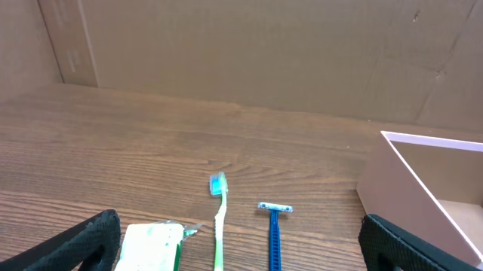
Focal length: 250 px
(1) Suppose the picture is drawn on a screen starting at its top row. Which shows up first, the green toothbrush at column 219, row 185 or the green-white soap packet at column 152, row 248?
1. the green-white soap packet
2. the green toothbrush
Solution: 2
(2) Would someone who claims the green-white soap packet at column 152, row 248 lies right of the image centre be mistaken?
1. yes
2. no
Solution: 1
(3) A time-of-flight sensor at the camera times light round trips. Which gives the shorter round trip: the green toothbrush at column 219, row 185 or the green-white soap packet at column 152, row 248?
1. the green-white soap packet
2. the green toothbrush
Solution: 1
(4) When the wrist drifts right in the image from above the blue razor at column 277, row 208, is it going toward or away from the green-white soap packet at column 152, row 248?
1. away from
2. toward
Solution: 1
